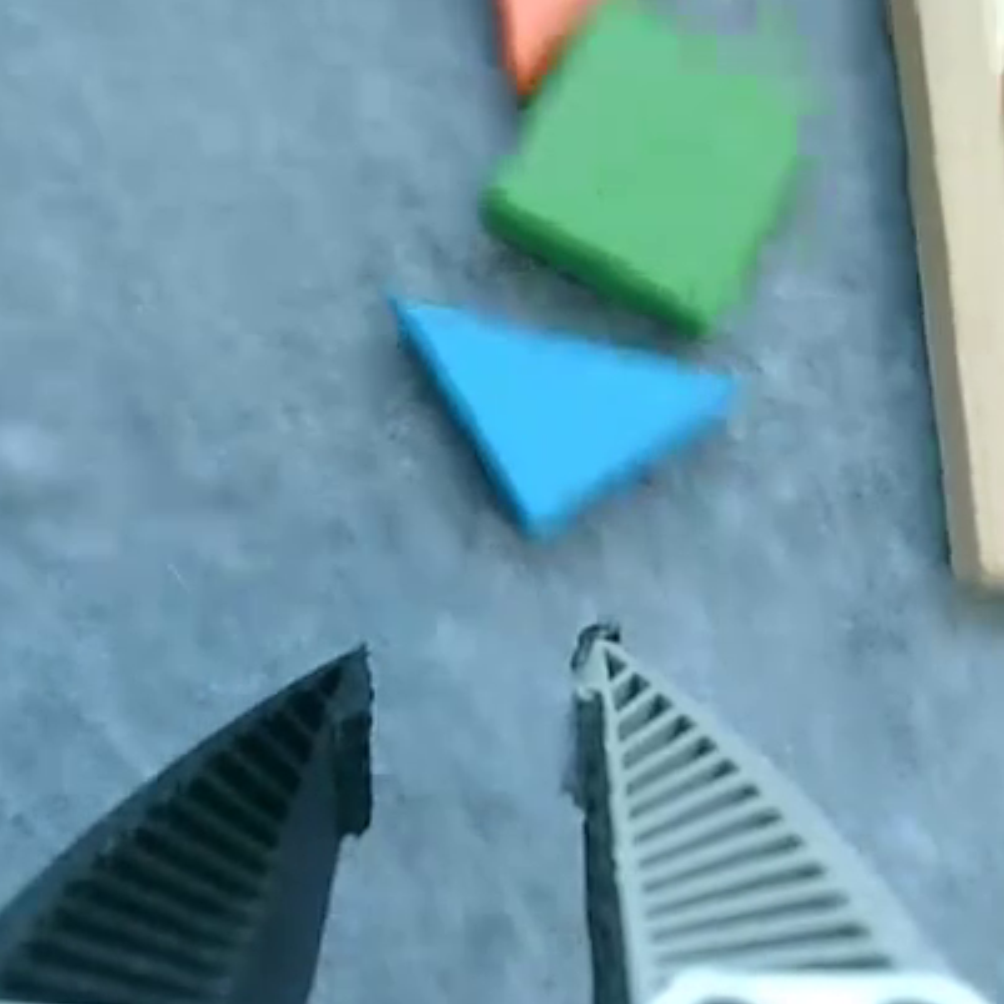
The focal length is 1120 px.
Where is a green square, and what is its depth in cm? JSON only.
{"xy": [648, 161], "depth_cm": 14.6}
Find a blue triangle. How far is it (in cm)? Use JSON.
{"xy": [560, 408], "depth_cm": 14.4}
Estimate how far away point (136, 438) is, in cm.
15.1
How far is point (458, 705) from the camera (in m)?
0.147
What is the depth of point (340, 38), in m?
0.158
